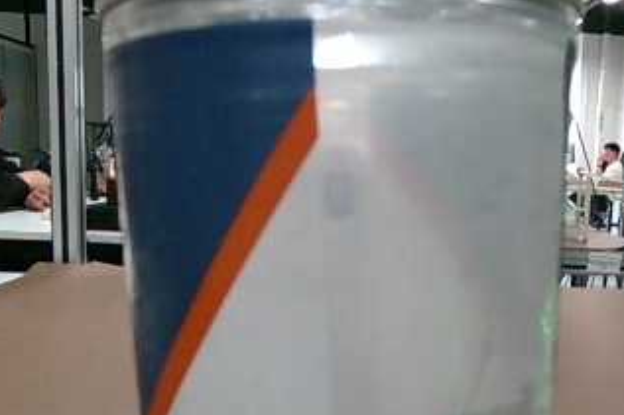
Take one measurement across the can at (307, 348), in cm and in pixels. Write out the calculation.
True size ~ 5.8 cm
Opposite edges: (136, 348), (552, 348)
Size in the image = 552 - 136 = 416 px
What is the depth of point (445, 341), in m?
0.10
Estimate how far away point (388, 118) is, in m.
0.09
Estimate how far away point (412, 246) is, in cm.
9.3
